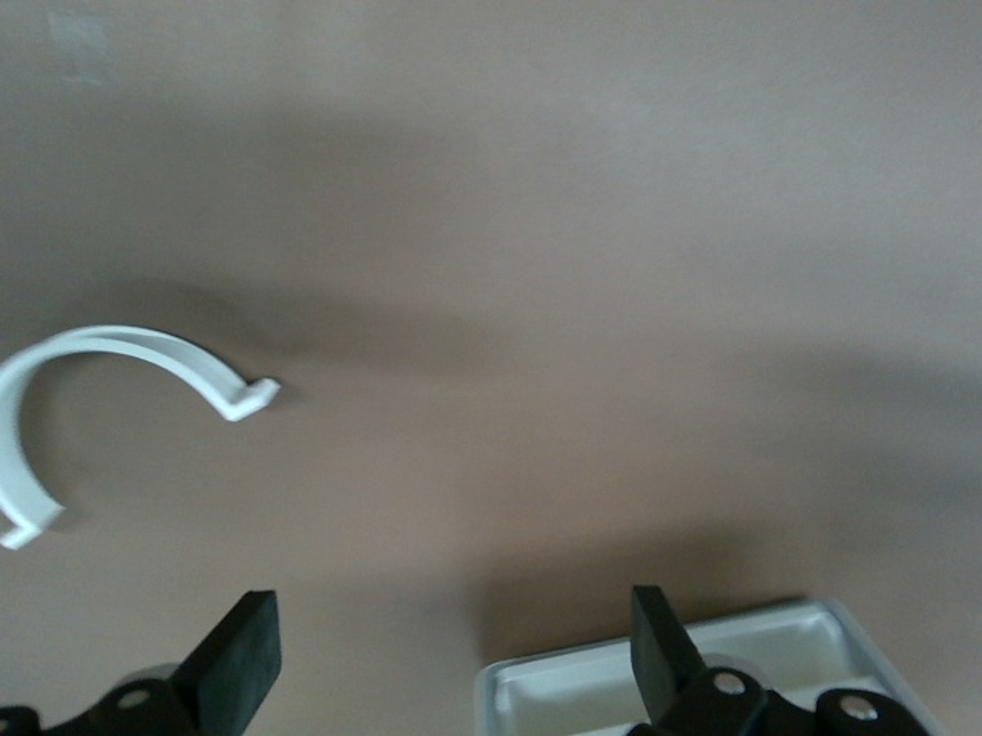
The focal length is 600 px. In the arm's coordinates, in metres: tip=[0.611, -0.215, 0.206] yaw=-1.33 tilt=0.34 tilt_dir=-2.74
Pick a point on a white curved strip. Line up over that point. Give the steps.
White curved strip: pixel (32, 509)
Where the gripper would land: (455, 331)
Offset right in the image: about -0.270 m
Offset up in the image: about -0.098 m
Image right, in the arm's axes = (cos(yaw), sin(yaw)) = (cos(-1.33), sin(-1.33)) = (0.238, -0.971)
Image up, in the arm's axes = (-sin(yaw), cos(yaw)) = (0.971, 0.238)
Move = offset right * image right + offset up * image up = -0.270 * (0.238, -0.971) + (-0.098) * (0.971, 0.238) = (-0.159, 0.239) m
Goal = tip + move = (0.611, -0.215) + (-0.159, 0.239) = (0.452, 0.024) m
Length of the move = sqrt((-0.159)^2 + 0.239^2) = 0.287 m
Lined up to begin with (within 0.02 m)? 0.287 >= 0.02, so no
